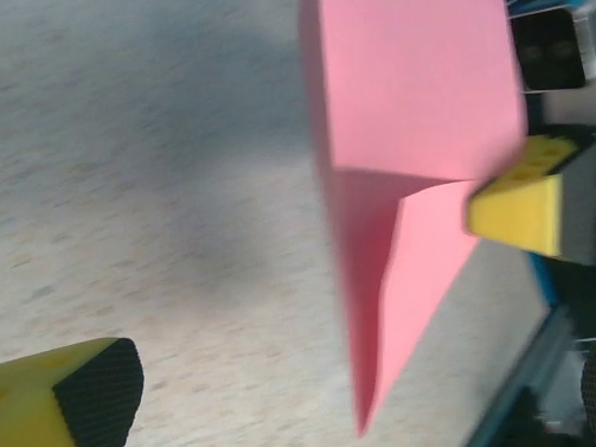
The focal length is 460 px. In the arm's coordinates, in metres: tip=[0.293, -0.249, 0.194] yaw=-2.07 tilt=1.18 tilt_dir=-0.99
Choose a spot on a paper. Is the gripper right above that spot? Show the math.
Paper: at (416, 99)
Where the gripper would land: (50, 396)
Error right in the image ≈ 0.052 m
Error up in the image ≈ 0.107 m
Image right, in the arm's axes = (cos(yaw), sin(yaw)) = (cos(-2.07), sin(-2.07)) = (-0.479, -0.878)
Image up, in the arm's axes = (-sin(yaw), cos(yaw)) = (0.878, -0.479)
Move = error right × image right + error up × image up = 0.052 × (-0.479, -0.878) + 0.107 × (0.878, -0.479) = (0.069, -0.097) m
Goal = tip + move = (0.293, -0.249) + (0.069, -0.097) = (0.362, -0.346) m
Length of the move = √(0.069² + (-0.097)²) = 0.119 m
Lined up (within 0.02 m)? 0.119 ≥ 0.02, so no
